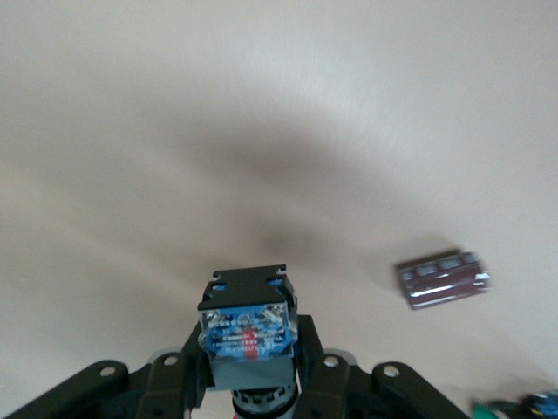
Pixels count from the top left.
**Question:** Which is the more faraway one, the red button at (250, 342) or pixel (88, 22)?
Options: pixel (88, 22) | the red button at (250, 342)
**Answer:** pixel (88, 22)

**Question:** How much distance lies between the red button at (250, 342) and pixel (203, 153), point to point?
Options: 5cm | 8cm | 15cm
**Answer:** 15cm

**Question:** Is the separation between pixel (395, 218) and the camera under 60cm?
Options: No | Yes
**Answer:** Yes

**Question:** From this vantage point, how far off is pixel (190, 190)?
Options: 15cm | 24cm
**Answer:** 24cm

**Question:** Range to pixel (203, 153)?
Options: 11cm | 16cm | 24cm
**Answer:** 24cm

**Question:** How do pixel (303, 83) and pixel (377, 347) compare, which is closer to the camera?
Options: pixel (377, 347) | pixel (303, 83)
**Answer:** pixel (303, 83)

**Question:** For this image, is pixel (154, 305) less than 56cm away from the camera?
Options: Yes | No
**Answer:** Yes

